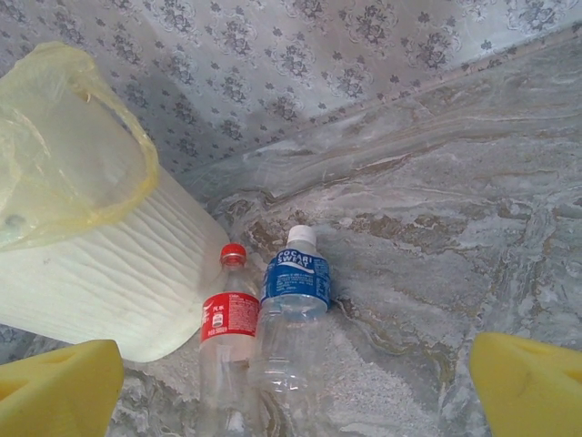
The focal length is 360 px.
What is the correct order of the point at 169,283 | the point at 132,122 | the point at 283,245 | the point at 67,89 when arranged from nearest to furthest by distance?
the point at 67,89, the point at 132,122, the point at 169,283, the point at 283,245

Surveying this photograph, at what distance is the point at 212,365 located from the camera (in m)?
0.357

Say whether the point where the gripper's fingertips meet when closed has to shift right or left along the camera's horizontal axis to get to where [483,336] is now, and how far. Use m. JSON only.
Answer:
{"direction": "right", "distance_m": 0.047}

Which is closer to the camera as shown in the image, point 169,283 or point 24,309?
point 24,309

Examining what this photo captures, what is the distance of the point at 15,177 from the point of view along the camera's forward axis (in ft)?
0.814

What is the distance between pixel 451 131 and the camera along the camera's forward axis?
404mm

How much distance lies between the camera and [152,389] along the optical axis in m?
0.418

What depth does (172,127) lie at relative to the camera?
658mm

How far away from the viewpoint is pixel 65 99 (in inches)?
10.92

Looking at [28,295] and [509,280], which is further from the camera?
[28,295]

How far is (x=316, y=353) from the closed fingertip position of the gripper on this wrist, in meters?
0.253

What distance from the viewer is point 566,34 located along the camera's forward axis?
0.397 meters

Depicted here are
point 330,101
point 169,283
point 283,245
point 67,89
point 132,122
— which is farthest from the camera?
point 330,101

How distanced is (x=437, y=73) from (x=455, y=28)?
2.29 inches

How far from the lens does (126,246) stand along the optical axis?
1.125ft

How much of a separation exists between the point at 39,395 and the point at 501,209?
1.141ft

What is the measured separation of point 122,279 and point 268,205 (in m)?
0.222

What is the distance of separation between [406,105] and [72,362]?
481 millimetres

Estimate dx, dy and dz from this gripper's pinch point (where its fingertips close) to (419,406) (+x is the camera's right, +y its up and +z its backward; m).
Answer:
(0.094, -0.104, -0.169)

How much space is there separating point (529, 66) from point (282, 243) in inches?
13.83

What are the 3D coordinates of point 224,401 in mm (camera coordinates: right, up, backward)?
(-69, -184, -356)

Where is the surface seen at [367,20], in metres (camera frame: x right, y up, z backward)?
(0.094, 0.248, -0.440)

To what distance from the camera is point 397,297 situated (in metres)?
0.323

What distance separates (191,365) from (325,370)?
0.569 feet

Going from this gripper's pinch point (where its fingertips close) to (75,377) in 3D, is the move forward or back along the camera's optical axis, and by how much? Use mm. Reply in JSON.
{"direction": "back", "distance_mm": 18}

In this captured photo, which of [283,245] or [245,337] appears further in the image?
[283,245]

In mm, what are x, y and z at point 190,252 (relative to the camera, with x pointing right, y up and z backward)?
(-117, -39, -410)
